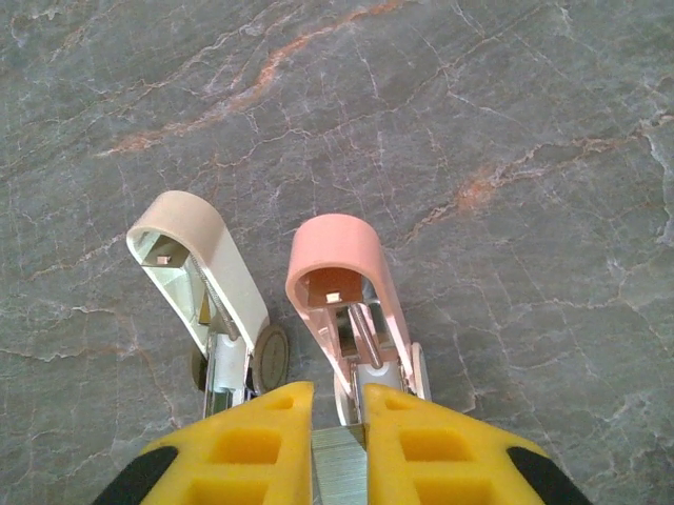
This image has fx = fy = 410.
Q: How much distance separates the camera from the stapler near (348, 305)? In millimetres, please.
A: Roughly 98 mm.
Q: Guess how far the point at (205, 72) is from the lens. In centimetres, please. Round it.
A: 20 cm.
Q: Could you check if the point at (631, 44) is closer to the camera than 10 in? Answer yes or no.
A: yes
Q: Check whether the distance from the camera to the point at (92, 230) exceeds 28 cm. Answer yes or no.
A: no
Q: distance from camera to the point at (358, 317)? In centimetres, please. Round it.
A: It's about 10 cm away.
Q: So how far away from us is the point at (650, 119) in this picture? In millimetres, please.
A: About 145 mm.
